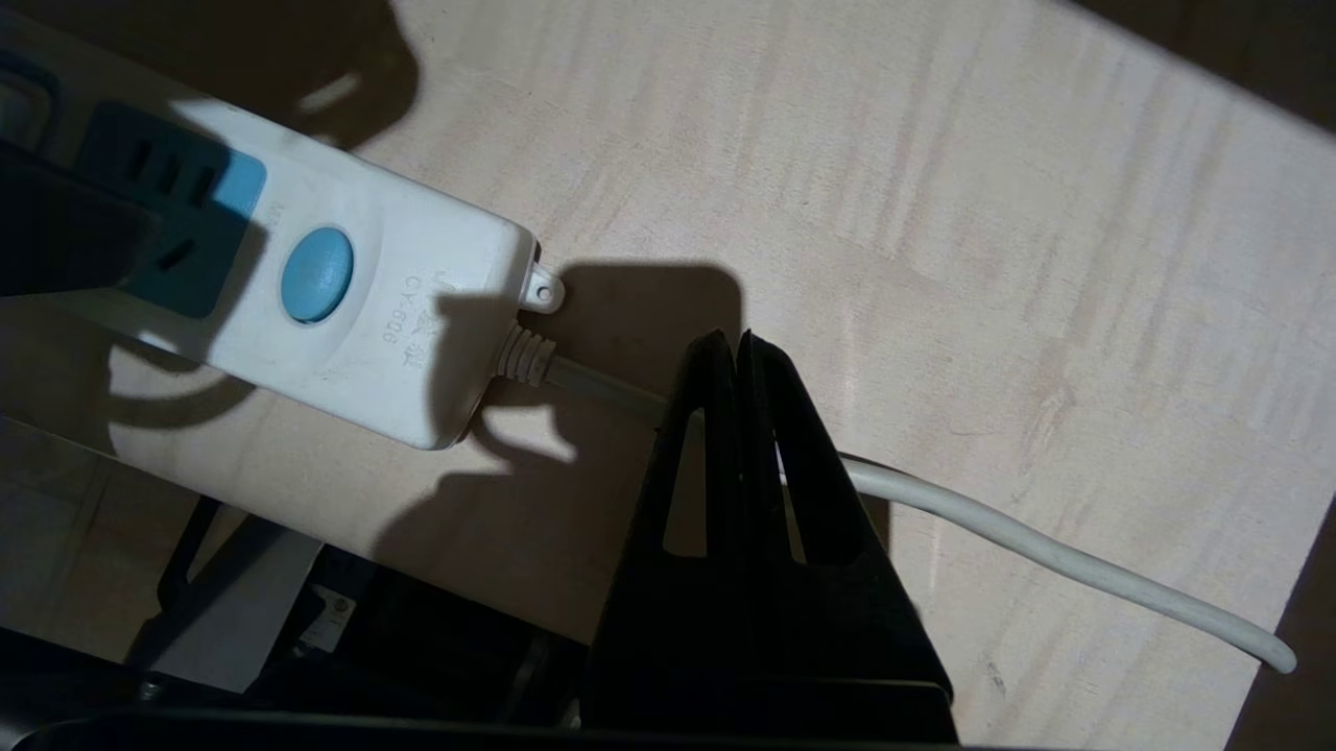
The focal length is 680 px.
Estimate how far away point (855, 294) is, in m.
0.178
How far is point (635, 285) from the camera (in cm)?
17.3
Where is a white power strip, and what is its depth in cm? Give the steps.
Position in the image: (359, 321)
Opposite edges: (196, 359), (291, 131)
Size in pixels = √((291 - 196)² + (359 - 131)²) = 247 px
True size ≈ 5.1 cm
Distance from the camera = focal length × true size / size in pixels = 680 × 5.1 / 247 = 14.0 cm
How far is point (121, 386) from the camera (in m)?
0.168
